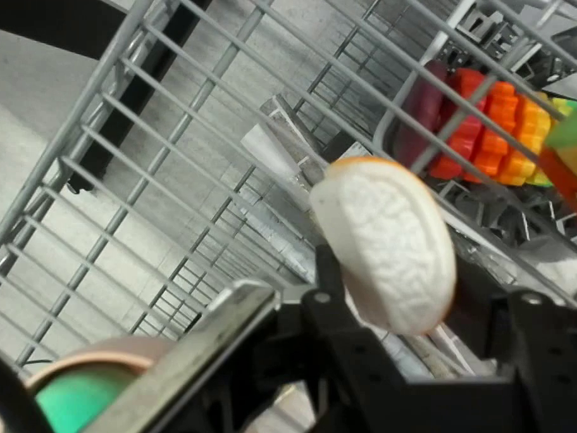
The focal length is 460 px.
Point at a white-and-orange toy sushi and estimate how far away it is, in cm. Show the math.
Pixel: (391, 247)
Opposite edges: (350, 157), (431, 331)
Size in the image = √((431 − 350)² + (331 − 157)²) = 192 px
Actual size ≈ 6.2 cm
Depth = focal length × actual size / size in the image = 460 × 6.2 / 192 = 14.9 cm
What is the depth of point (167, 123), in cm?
93.7
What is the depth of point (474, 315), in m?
0.13
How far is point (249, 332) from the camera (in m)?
0.11
